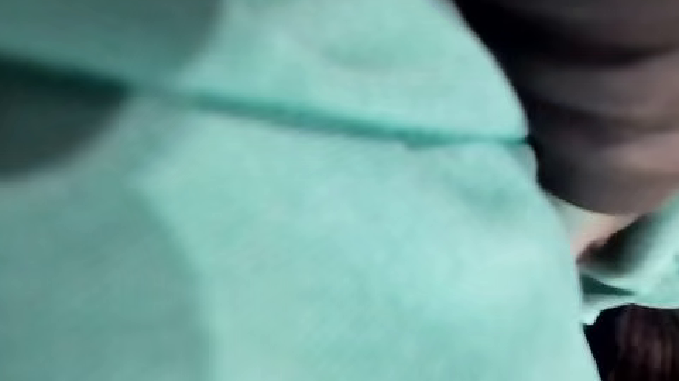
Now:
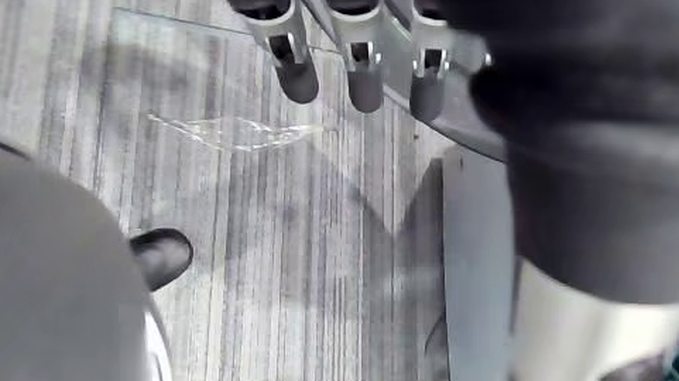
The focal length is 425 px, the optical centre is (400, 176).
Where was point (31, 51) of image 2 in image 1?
out of view
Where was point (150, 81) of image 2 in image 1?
out of view
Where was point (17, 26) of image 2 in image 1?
out of view
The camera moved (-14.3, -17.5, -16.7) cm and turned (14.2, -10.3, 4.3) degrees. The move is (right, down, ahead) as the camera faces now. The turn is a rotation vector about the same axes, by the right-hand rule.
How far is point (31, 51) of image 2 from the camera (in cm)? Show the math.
Match in image 1: out of view, so can't triangulate
Estimated depth ≈ 49.1 cm
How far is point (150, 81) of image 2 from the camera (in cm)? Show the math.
Match in image 1: out of view, so can't triangulate
Estimated depth ≈ 53.9 cm
